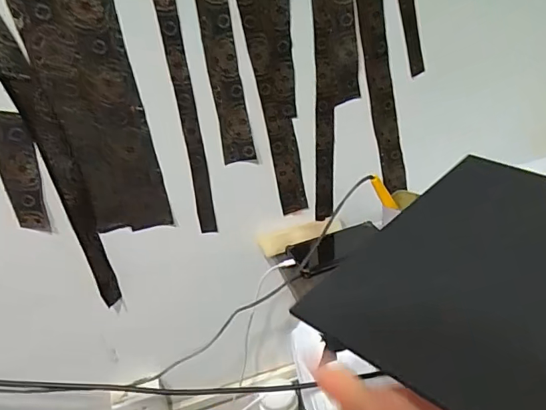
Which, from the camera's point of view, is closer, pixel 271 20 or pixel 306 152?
pixel 271 20

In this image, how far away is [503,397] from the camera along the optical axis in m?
0.350

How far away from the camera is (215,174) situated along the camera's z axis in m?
0.729

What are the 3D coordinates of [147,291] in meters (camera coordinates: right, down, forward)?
(-0.212, 0.147, 0.797)

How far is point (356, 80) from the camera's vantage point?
70.5cm

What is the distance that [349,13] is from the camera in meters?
0.642

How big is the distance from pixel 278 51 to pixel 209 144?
0.169 metres

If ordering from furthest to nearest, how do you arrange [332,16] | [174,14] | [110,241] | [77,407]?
[77,407], [110,241], [332,16], [174,14]

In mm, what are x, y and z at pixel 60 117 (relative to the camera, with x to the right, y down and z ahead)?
(-278, -115, 625)

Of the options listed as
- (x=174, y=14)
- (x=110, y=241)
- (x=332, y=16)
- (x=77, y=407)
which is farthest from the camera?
(x=77, y=407)

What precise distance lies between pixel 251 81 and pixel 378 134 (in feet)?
0.791

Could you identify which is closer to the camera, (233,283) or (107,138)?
(107,138)

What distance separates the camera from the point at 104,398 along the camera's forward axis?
870 mm

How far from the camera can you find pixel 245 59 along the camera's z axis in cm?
64.9

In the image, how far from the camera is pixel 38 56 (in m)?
0.588

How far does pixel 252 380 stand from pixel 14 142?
616 mm

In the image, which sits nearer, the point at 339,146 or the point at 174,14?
the point at 174,14

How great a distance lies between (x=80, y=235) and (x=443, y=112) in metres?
0.674

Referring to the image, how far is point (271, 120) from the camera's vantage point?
719 mm

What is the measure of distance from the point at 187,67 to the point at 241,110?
0.326 ft

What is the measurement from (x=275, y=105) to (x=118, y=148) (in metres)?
0.236

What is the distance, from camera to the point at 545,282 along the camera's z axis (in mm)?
341

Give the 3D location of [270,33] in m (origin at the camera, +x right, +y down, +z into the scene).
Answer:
(-0.003, -0.242, 0.653)
